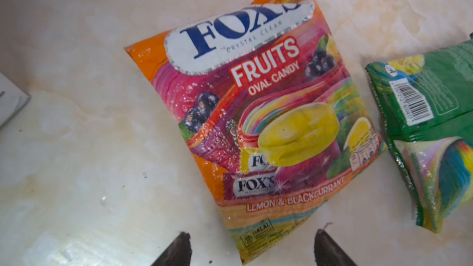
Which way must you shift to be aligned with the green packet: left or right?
right

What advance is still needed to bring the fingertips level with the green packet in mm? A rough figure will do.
85

